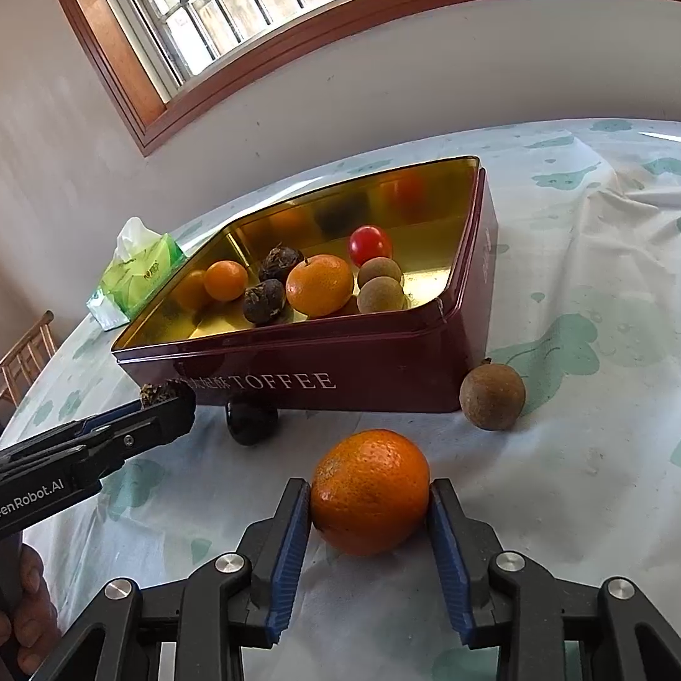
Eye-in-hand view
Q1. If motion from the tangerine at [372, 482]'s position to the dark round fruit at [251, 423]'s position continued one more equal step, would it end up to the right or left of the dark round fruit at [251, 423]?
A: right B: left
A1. B

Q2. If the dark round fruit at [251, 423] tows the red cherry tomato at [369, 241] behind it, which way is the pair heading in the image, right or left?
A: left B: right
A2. A

